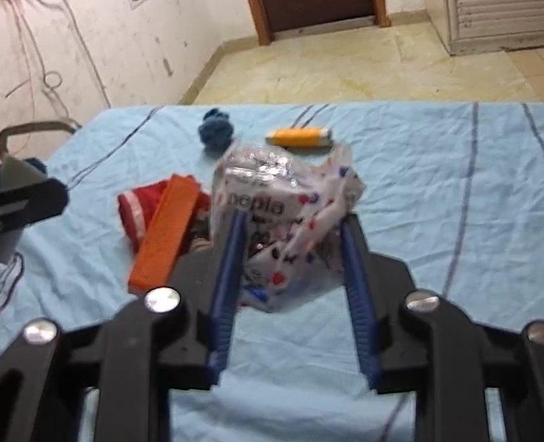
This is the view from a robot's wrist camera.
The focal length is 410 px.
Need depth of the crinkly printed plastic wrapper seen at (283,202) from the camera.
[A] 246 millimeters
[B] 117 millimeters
[B]
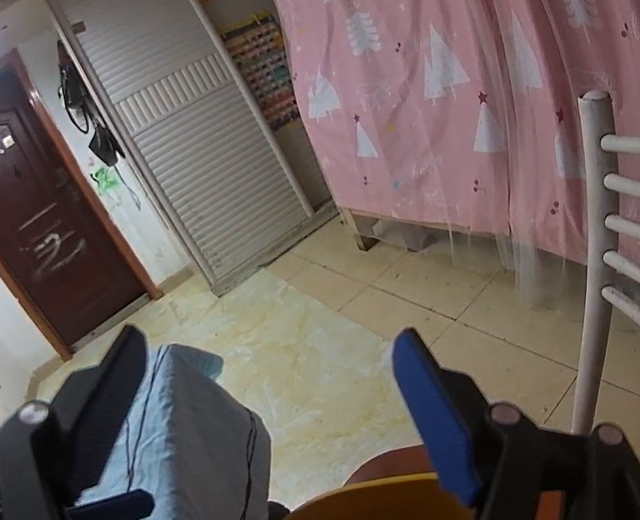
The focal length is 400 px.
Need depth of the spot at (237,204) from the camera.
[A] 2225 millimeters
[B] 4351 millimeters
[A]
